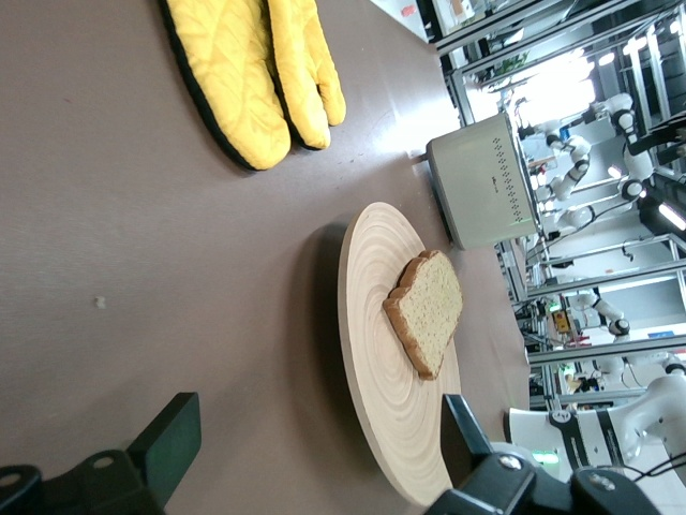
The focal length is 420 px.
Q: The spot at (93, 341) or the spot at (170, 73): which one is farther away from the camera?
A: The spot at (170, 73).
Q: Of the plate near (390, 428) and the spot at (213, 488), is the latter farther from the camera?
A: No.
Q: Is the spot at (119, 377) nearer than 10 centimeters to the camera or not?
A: No.
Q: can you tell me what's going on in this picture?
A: a robot gripper's camera looks over a brown table holding a slice of bread on a round plate, a quilted oven mitt and a boxy appliance, with robot arms in the lab behind.
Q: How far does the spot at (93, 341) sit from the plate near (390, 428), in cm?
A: Approximately 27.8 centimeters.
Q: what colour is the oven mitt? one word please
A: yellow
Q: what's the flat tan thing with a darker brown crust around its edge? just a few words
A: a slice of bread
